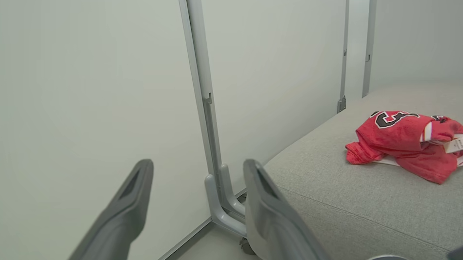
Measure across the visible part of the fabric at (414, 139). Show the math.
Real size ≈ 10.3 cm
Endpoints: (408, 170), (420, 115)
Size in pixels = √((420 - 408)² + (170 - 115)²) = 56 px
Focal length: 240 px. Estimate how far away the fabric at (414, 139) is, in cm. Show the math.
Distance from the camera = focal length · real size / size in pixels = 240 · 10.3 / 56 = 44.1 cm
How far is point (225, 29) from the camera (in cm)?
72.7
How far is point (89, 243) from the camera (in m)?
0.067
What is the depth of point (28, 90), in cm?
42.9
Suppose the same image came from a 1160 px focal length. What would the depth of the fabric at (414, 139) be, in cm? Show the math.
Distance from the camera = focal length · real size / size in pixels = 1160 · 10.3 / 56 = 213.4 cm
